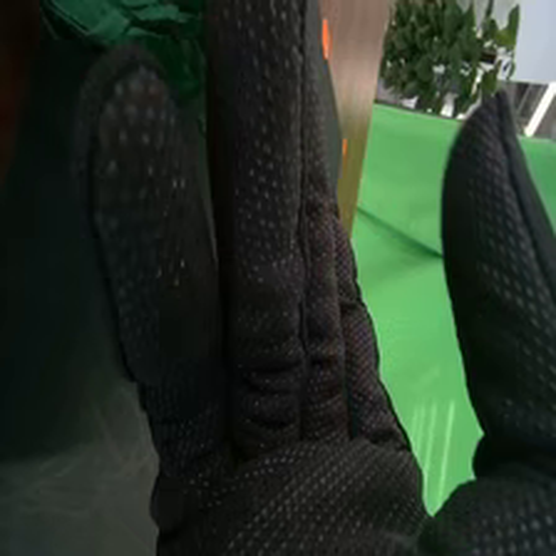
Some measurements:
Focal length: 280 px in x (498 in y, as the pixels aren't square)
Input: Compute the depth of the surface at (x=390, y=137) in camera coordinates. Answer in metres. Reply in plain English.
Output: The surface at (x=390, y=137) sits 1.429m from the camera.
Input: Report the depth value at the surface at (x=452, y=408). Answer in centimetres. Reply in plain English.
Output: The distance from the camera to the surface at (x=452, y=408) is 114.3cm.
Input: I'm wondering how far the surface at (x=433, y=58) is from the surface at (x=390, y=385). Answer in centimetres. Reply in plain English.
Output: The direct distance between the surface at (x=390, y=385) and the surface at (x=433, y=58) works out to 248.2cm.
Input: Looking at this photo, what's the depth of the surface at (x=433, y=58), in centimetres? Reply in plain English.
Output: The z-distance from the camera to the surface at (x=433, y=58) is 285.5cm.
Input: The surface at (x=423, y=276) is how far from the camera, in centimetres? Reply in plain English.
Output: Along the camera's viewing axis, the surface at (x=423, y=276) is 128.0cm out.
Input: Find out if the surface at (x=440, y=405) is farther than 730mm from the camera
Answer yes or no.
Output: yes
